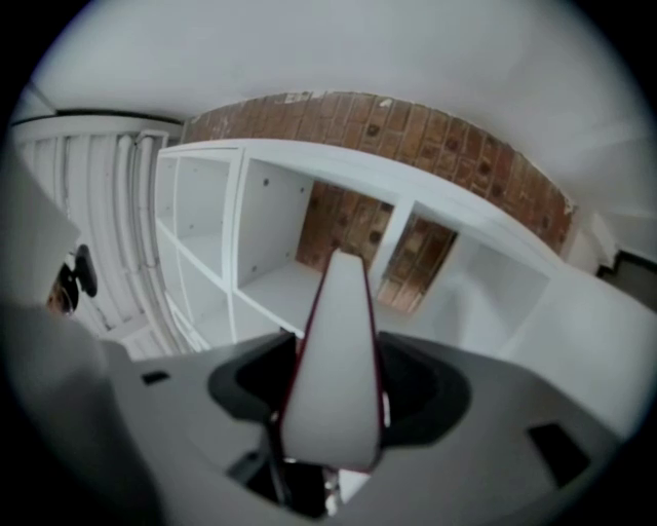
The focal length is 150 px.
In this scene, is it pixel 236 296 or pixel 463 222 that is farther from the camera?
pixel 236 296

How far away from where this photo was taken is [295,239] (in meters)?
0.443

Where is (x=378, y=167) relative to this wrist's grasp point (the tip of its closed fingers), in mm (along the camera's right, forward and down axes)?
(56, 36, -150)

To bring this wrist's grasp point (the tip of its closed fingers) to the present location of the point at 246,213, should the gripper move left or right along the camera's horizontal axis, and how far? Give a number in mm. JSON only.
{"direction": "left", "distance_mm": 141}

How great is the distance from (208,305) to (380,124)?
3.189 ft

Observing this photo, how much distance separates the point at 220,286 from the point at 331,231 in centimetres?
36.6

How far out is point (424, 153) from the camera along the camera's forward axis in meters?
0.344

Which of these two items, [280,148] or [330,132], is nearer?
[280,148]

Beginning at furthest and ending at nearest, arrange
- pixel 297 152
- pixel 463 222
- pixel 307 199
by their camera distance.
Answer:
pixel 307 199, pixel 297 152, pixel 463 222

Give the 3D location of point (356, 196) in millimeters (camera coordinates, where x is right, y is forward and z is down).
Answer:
(78, 452, -201)

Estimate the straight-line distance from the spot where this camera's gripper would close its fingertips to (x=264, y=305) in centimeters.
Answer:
21.8

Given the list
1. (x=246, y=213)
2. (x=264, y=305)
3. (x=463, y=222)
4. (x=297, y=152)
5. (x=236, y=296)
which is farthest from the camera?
(x=236, y=296)

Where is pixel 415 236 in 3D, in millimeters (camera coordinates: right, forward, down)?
(252, 428, -75)

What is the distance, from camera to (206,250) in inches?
15.08

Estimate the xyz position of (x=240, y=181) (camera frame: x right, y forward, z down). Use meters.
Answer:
(-0.147, 0.213, -0.131)

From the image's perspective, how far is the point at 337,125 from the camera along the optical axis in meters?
0.400

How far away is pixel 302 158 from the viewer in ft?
0.552

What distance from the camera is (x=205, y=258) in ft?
1.143

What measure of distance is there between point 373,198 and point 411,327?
1.250 feet

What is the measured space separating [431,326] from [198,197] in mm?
813

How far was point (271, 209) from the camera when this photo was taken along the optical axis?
298 mm

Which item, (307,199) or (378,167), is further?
(307,199)

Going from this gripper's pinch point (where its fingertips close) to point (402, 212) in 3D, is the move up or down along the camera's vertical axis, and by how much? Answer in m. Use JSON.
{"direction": "up", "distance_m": 0.104}

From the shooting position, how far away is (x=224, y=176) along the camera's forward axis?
1.428 feet

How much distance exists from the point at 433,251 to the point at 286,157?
0.453 meters

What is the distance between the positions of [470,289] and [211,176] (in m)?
0.799

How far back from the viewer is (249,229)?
26.8 cm
